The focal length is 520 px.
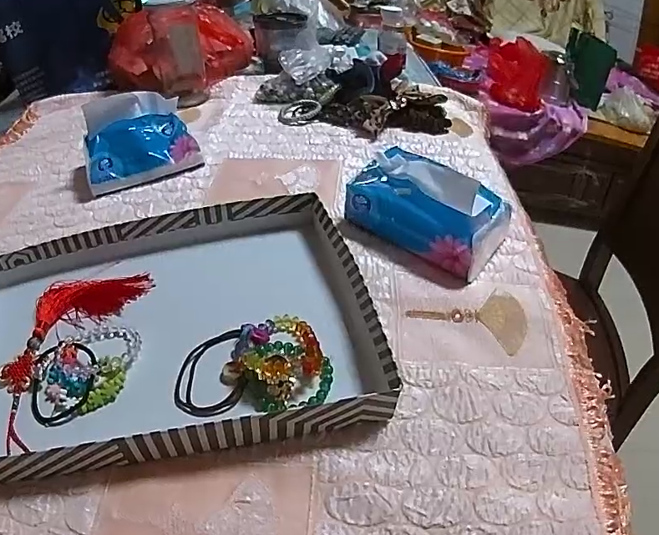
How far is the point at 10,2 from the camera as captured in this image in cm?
71.1

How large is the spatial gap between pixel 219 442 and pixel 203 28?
0.661m

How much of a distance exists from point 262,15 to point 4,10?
17.68 inches

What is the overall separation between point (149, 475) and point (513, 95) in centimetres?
177.1

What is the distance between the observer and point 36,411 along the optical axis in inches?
12.61

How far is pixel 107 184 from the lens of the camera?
0.545 meters

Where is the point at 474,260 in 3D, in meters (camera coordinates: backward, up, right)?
(-0.441, 0.011, 0.127)

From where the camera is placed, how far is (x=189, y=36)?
0.703m

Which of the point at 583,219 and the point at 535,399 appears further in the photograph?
the point at 583,219

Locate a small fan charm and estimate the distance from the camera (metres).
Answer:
(484,320), 0.417 metres

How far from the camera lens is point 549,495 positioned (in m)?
0.302

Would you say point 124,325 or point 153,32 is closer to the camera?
point 124,325

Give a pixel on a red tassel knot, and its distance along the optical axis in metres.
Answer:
[77,304], 0.407 metres

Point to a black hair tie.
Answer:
(81, 383)

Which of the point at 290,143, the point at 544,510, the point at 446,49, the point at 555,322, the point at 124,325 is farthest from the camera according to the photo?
the point at 446,49

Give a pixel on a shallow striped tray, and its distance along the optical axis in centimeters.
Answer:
(160, 450), 29.5 centimeters

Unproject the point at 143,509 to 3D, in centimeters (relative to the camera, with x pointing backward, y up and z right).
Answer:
(-27.6, -14.7, -11.3)

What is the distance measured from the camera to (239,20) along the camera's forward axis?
3.035 ft

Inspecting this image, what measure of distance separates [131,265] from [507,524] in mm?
374

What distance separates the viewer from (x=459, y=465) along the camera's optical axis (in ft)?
1.036

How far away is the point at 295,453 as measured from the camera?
31.6cm
